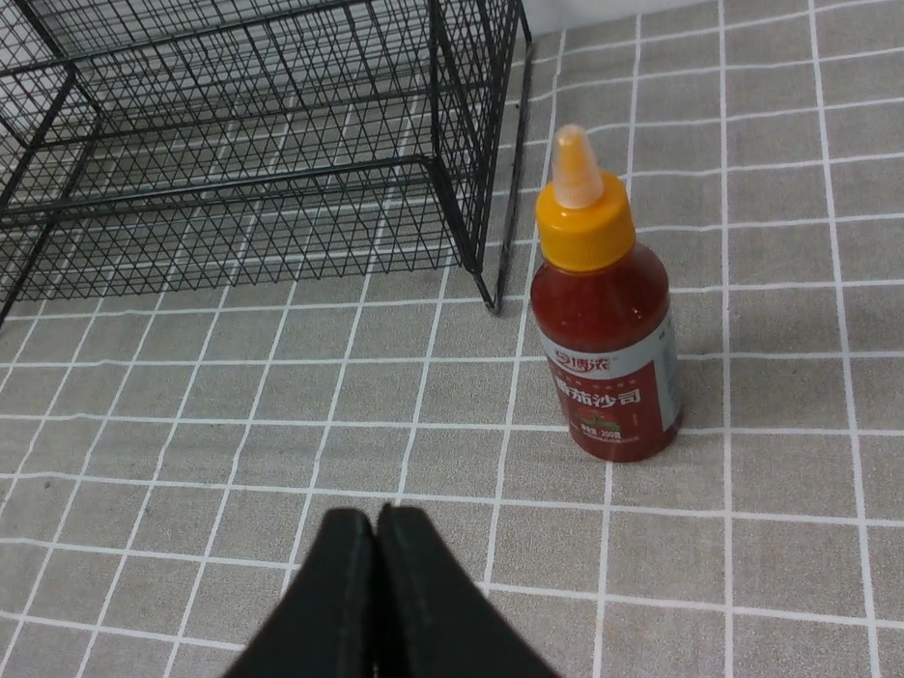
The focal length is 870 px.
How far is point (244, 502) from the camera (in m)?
0.467
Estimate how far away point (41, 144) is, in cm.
73.5
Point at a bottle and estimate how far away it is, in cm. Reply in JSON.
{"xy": [599, 293], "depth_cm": 31.8}
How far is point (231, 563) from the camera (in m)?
0.448
